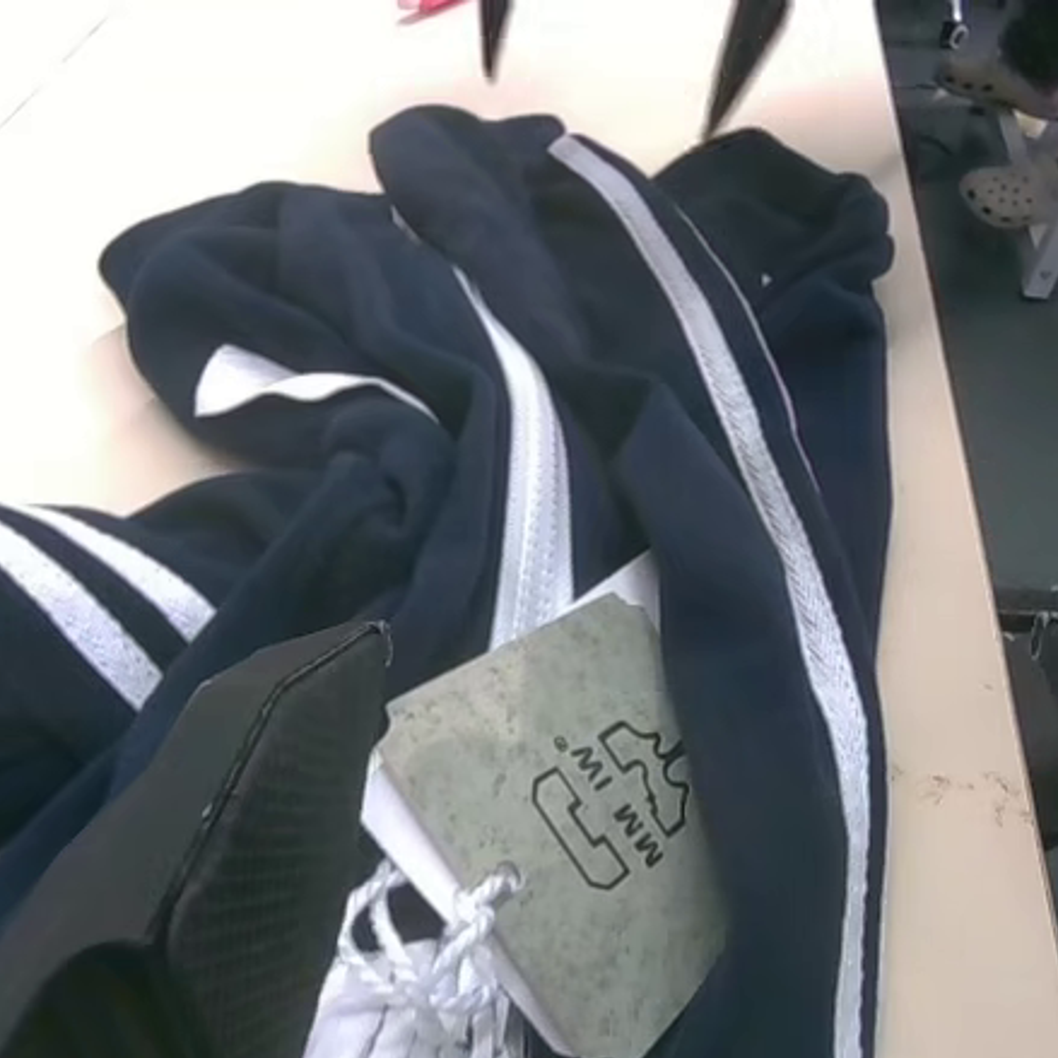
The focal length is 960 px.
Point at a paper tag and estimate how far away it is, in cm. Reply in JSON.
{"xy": [536, 760], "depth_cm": 17.8}
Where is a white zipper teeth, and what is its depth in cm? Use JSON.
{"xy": [825, 651], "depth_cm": 21.2}
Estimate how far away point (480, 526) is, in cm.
20.7
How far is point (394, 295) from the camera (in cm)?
25.7
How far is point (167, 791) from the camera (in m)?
0.065
